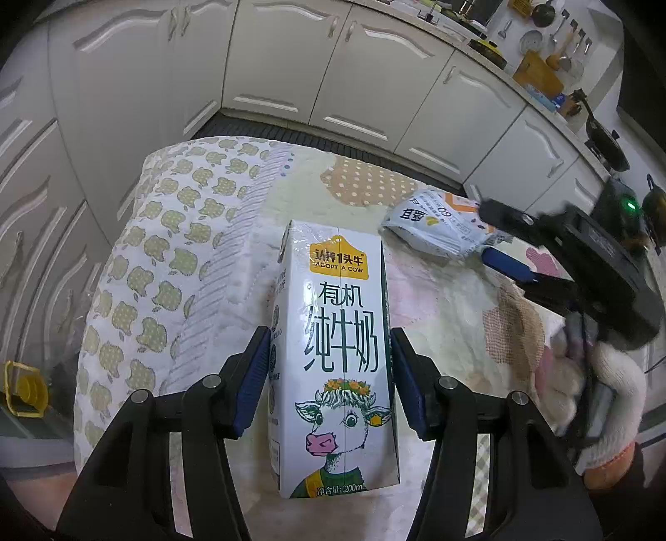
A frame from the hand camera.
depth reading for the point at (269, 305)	154 millimetres
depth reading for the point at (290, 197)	201 millimetres
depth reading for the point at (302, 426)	79 millimetres
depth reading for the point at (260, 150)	217 millimetres
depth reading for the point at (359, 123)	1081 millimetres
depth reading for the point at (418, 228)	189 millimetres
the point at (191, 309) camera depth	135 millimetres
